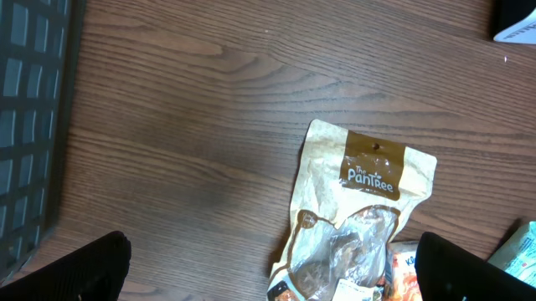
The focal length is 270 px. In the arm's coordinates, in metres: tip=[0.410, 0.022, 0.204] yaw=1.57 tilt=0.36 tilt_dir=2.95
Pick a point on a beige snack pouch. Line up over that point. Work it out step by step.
Beige snack pouch: at (365, 178)
Where the gripper would land: (255, 162)
Offset right in the picture: about 0.116 m
Offset up in the picture: about -0.013 m
Picture right, in the arm's axes = (cos(yaw), sin(yaw)) = (cos(1.57), sin(1.57)) = (0.001, 1.000)
Picture up, in the arm's axes = (-sin(yaw), cos(yaw)) = (-1.000, 0.001)
Move = offset right * picture right + offset up * picture up = 0.116 * (0.001, 1.000) + (-0.013) * (-1.000, 0.001) = (0.013, 0.116) m
Goal = tip + move = (0.410, 0.022) + (0.013, 0.116) = (0.423, 0.138) m
Length of the move = sqrt(0.013^2 + 0.116^2) = 0.117 m
Lined up already (within 0.02 m)? 0.117 >= 0.02, so no
